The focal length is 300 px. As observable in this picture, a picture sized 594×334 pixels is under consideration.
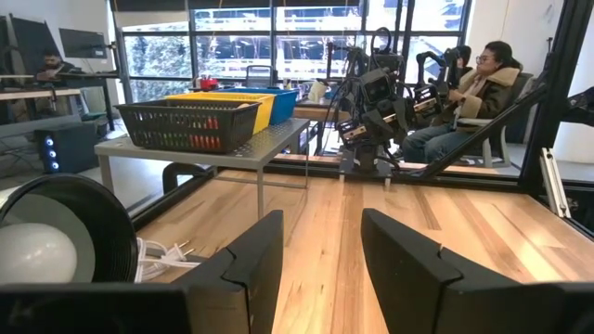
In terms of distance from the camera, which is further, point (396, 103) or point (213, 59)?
point (213, 59)

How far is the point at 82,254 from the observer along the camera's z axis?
0.243 metres

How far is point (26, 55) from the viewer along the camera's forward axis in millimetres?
3207

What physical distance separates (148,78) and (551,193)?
4.990 meters

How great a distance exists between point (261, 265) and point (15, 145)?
13.465ft

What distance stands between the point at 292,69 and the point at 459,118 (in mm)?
2554

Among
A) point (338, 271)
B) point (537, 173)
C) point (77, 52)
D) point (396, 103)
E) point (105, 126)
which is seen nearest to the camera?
point (338, 271)

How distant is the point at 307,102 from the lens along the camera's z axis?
224.4 cm

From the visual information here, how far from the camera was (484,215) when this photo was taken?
0.564m

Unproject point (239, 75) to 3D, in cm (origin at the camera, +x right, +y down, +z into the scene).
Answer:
(-84.6, -135.1, 430.1)

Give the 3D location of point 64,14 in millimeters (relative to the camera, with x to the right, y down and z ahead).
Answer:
(-2859, -1897, 3626)

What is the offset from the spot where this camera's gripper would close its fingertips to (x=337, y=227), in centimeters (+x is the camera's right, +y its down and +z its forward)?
(5.5, 7.9, 40.3)

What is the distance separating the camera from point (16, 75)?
3127 millimetres

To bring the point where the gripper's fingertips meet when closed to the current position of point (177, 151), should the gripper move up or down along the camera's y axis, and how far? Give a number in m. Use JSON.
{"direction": "up", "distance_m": 0.041}

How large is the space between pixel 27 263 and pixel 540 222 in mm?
703

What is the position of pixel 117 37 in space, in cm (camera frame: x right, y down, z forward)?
(-263.0, -191.8, 430.9)

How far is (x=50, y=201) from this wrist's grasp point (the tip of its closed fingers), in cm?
22.2

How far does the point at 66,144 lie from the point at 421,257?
394.9 cm

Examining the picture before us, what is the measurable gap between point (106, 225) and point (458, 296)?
27.5 cm

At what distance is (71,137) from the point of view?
3.190 m

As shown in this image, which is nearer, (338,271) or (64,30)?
(338,271)

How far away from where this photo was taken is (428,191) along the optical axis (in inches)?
26.43

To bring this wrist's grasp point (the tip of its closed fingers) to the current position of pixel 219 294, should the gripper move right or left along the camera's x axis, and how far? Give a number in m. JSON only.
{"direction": "left", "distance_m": 0.022}

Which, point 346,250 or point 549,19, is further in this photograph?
point 549,19

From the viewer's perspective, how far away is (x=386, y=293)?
0.085m

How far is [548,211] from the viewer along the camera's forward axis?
581mm

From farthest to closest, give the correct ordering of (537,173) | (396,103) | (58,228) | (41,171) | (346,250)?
(41,171)
(537,173)
(396,103)
(346,250)
(58,228)
